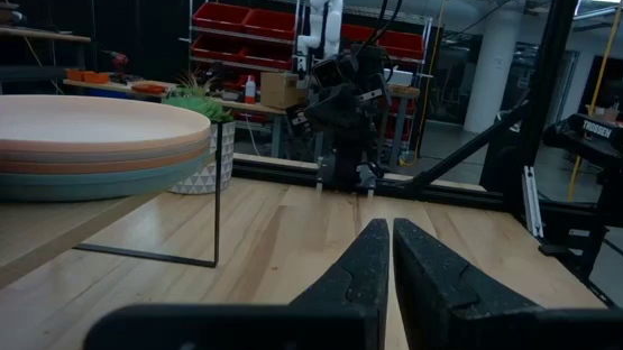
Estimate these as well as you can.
For alignment with the light blue plate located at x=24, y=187, the direction of travel is left.
For the fingertips to be even with the light blue plate, the arm must advance 10.6cm.
